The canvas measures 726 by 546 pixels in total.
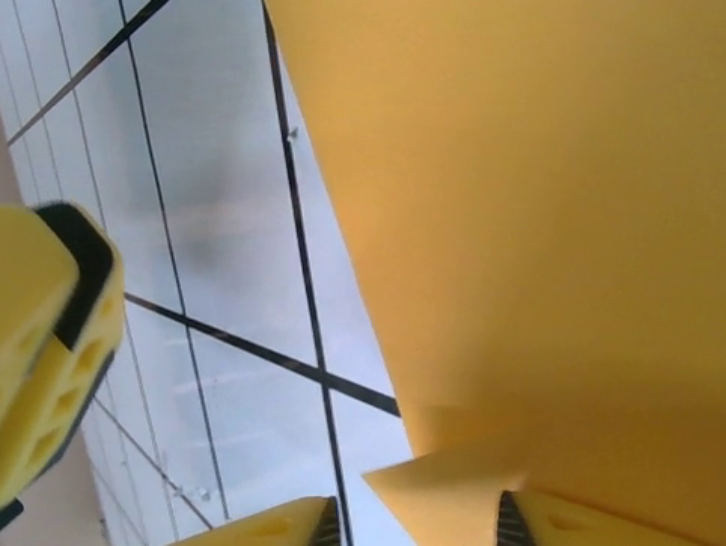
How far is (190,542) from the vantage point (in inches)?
2.90

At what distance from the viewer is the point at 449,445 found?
10.7 centimetres

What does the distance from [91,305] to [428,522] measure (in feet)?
0.26

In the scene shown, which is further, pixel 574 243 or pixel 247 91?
pixel 247 91

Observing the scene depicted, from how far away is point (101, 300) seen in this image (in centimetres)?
11.8

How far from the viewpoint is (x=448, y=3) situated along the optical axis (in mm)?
86

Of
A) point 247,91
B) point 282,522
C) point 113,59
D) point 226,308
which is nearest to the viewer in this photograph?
point 282,522

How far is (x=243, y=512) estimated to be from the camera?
22.0 centimetres

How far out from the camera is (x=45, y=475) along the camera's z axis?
602 millimetres

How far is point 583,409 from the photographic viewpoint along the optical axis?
0.08 meters

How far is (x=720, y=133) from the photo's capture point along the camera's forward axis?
0.192 feet

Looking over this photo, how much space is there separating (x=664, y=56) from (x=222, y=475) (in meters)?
0.22

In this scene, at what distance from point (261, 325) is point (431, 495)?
0.243 ft

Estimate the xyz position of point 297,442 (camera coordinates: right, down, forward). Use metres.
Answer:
(-0.018, 0.047, 0.165)

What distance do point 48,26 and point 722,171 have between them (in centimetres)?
32.7

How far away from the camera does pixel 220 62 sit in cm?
15.3

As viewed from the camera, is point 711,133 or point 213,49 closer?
point 711,133

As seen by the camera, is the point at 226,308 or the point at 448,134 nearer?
the point at 448,134

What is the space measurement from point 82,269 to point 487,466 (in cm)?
8.2

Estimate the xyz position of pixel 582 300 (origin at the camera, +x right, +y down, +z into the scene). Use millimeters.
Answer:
(29, 4, 77)

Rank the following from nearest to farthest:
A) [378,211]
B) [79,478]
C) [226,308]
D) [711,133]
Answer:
[711,133], [378,211], [226,308], [79,478]

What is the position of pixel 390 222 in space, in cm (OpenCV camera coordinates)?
(0.5, -0.9, 10.8)

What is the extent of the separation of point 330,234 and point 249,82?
4.4 cm
